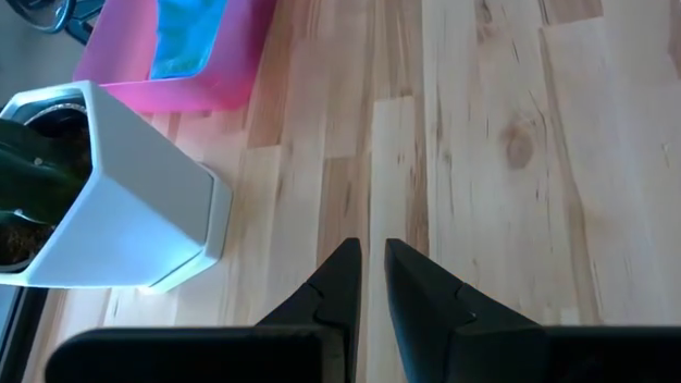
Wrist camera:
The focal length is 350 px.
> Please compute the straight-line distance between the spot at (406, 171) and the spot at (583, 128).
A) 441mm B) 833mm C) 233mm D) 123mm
D
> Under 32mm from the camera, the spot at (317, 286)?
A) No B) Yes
A
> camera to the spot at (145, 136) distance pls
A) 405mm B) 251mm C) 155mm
B
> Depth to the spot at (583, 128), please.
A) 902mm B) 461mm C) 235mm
C
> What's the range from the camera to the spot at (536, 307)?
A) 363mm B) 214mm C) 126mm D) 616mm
B
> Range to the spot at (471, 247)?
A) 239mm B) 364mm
A
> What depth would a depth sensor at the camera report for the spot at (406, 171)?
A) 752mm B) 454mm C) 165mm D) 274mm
D
